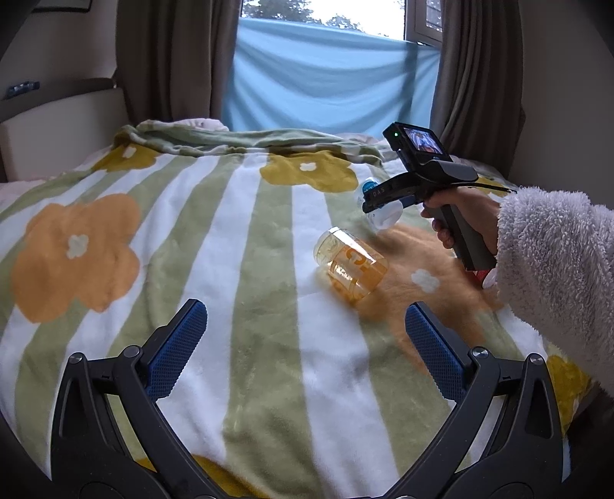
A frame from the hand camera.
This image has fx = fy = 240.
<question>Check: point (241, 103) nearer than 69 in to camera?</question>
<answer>Yes.</answer>
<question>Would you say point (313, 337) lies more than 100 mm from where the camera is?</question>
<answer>Yes.</answer>
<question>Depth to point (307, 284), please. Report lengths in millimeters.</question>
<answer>It's roughly 289 mm from the lens.</answer>
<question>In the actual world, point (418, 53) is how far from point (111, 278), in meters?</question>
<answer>Roughly 1.477 m.</answer>
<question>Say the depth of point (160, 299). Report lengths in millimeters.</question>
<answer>The camera is 234 mm from point (160, 299).</answer>
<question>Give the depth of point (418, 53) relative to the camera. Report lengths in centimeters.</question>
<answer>I'd estimate 86.5 cm.</answer>
